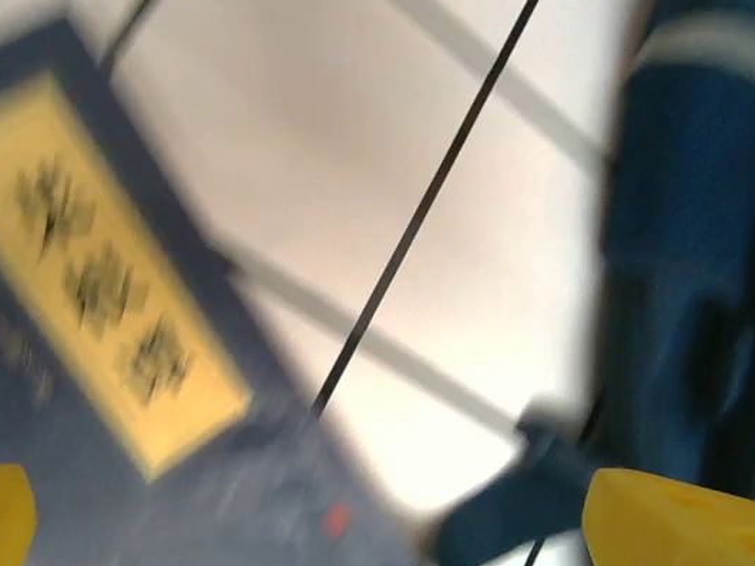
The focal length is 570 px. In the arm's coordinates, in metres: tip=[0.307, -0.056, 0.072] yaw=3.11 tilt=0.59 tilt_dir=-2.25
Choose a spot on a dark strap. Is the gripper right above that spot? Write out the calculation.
Dark strap: at (512, 506)
Spot straight below the gripper: (217, 412)
Gap right in the picture ≈ 0.099 m
Gap up in the picture ≈ -0.039 m
Picture right, in the arm's axes = (cos(yaw), sin(yaw)) = (cos(3.11), sin(3.11)) = (-1.000, 0.032)
Picture up, in the arm's axes = (-sin(yaw), cos(yaw)) = (-0.032, -1.000)
Move = gap right · picture right + gap up · picture up = 0.099 · (-1.000, 0.032) + (-0.039) · (-0.032, -1.000) = (-0.098, 0.042) m
Goal = tip + move = (0.307, -0.056) + (-0.098, 0.042) = (0.209, -0.014) m
Distance to move = √((-0.098)² + 0.042²) = 0.107 m
Lined up (within 0.02 m)? 0.107 ≥ 0.02, so no
